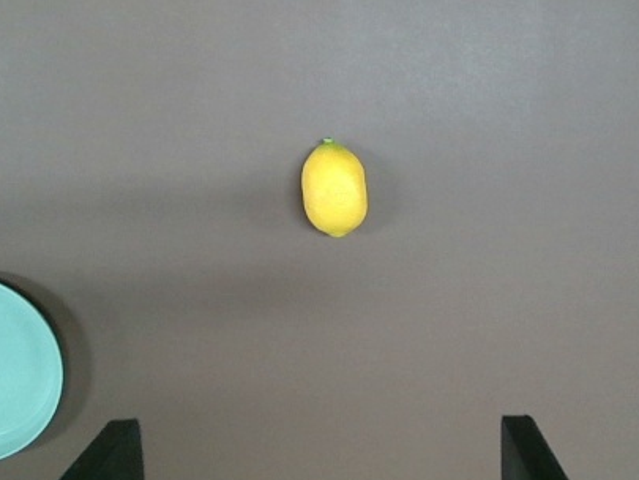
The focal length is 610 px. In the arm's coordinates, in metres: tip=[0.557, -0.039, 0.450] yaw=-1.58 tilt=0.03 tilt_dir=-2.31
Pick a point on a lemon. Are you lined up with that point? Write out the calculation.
Lemon: at (333, 180)
Going straight down, the gripper lands at: (338, 210)
Offset right in the picture ≈ -0.003 m
Offset up in the picture ≈ 0.027 m
Picture right, in the arm's axes = (cos(yaw), sin(yaw)) = (cos(-1.58), sin(-1.58)) = (-0.009, -1.000)
Picture up, in the arm's axes = (-sin(yaw), cos(yaw)) = (1.000, -0.009)
Move = offset right * picture right + offset up * picture up = -0.003 * (-0.009, -1.000) + 0.027 * (1.000, -0.009) = (0.027, 0.003) m
New position = tip + move = (0.557, -0.039) + (0.027, 0.003) = (0.584, -0.036) m
Length of the move = sqrt(0.027^2 + 0.003^2) = 0.027 m
Lined up (within 0.02 m)? 0.027 >= 0.02, so no
